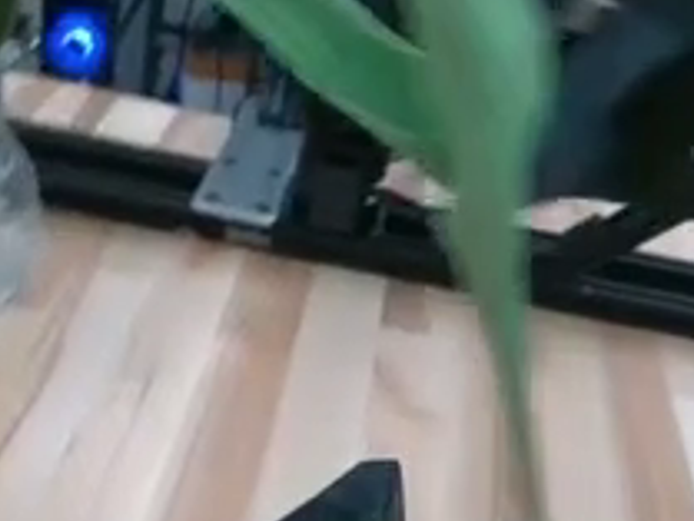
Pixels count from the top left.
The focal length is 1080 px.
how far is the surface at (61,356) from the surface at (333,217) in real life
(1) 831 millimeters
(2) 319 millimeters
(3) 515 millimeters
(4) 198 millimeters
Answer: 4
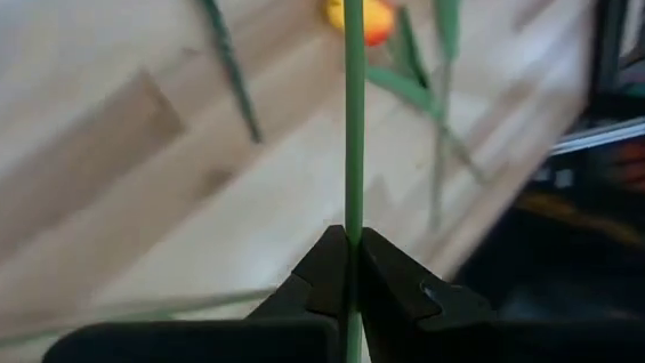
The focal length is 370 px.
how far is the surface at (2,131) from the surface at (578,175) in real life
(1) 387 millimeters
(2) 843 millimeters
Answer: 2
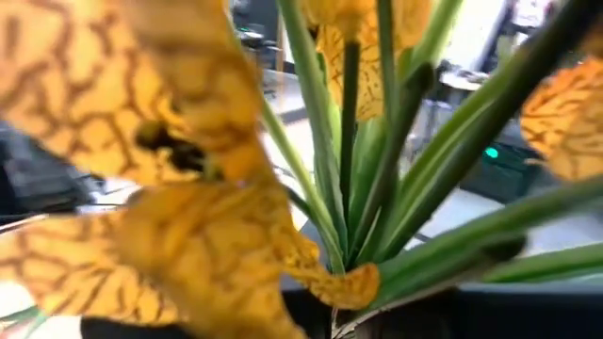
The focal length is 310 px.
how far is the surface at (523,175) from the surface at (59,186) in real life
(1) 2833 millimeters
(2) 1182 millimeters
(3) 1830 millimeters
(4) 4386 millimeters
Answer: 1
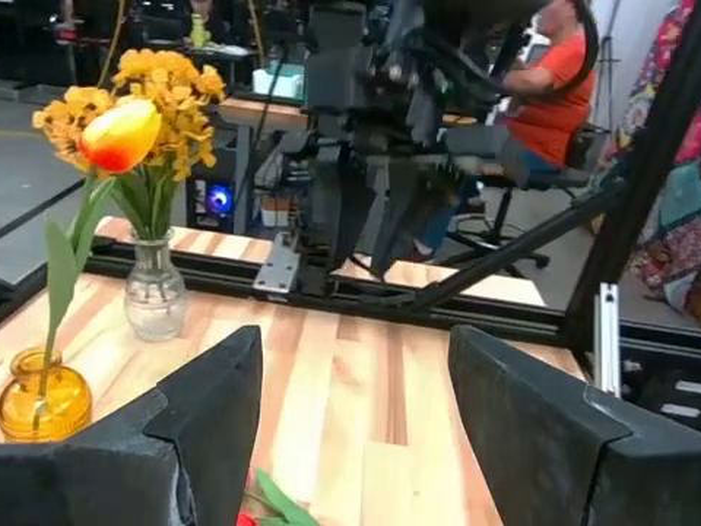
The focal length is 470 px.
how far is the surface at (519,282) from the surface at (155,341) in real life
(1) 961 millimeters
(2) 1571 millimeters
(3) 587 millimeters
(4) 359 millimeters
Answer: 3
